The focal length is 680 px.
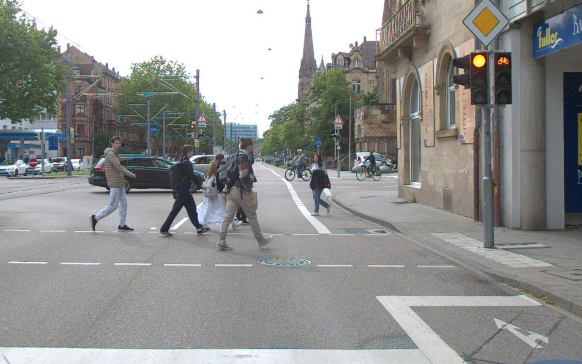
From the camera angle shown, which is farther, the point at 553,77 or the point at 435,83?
the point at 435,83

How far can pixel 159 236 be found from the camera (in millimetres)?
12464

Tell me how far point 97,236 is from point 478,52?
8630mm

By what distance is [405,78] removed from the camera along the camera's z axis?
21802mm

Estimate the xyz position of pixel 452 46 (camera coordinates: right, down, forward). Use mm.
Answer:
(3956, -3160, 16719)

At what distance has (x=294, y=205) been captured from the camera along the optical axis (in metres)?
22.6

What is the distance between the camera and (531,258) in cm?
1003

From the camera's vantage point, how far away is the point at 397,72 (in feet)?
76.2

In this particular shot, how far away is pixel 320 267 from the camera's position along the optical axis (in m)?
9.14

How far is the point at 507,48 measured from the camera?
1379cm

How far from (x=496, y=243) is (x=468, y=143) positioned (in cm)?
447

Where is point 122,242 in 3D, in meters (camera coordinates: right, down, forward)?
(-2.86, 0.98, 11.55)

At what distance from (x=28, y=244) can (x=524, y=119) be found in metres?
9.41

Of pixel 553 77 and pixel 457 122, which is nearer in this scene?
pixel 553 77

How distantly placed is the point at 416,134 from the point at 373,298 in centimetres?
1564

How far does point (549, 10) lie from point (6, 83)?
220ft

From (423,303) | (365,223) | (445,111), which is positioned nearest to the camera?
(423,303)

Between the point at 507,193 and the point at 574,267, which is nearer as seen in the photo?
the point at 574,267

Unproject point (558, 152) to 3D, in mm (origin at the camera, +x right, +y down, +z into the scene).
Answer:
(5270, -561, 13595)

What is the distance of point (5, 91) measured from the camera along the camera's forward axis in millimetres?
73220

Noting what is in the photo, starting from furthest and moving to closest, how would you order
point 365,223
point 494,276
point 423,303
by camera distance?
point 365,223 > point 494,276 > point 423,303

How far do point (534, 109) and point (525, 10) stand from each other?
5.98ft

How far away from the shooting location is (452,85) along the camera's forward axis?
59.1 feet
